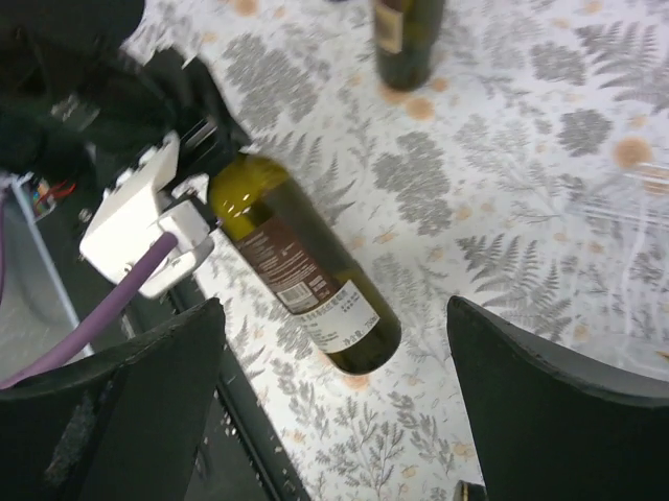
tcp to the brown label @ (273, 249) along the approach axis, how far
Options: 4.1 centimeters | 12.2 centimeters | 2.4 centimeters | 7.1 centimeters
12.2 centimeters
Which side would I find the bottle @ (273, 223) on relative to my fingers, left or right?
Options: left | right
left
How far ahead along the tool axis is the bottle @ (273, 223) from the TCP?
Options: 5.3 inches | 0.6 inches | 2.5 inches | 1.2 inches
5.3 inches
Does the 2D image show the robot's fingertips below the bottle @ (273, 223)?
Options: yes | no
yes
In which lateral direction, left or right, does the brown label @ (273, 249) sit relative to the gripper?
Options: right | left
left
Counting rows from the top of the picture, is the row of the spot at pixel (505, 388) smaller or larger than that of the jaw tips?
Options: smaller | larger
larger
